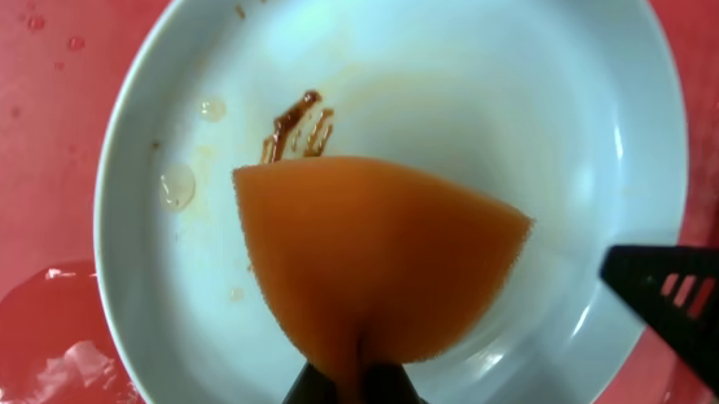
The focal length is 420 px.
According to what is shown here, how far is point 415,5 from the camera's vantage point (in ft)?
0.465

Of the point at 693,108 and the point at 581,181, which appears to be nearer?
the point at 581,181

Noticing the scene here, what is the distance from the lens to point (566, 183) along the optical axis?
6.53 inches

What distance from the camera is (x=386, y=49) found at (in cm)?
14.5

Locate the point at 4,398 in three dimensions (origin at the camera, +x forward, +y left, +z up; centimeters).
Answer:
(13.4, 11.6, -6.4)

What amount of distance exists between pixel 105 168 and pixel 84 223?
0.092ft

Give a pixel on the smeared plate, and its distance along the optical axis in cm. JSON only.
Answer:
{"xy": [562, 132], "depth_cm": 15.9}

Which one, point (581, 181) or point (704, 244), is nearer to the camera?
point (581, 181)

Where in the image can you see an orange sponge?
[381,263]

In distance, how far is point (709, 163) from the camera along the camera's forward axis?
24.9 centimetres

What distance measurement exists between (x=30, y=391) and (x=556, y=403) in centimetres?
19.5

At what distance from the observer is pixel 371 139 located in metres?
0.150

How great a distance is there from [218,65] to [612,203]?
6.05 inches

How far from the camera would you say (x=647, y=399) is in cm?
25.5

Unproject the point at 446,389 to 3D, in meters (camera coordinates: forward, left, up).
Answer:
(0.175, -0.037, -0.079)

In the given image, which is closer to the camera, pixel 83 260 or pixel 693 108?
pixel 83 260

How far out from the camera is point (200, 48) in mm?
128

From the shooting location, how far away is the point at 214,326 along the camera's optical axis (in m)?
0.144

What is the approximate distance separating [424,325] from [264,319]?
76mm
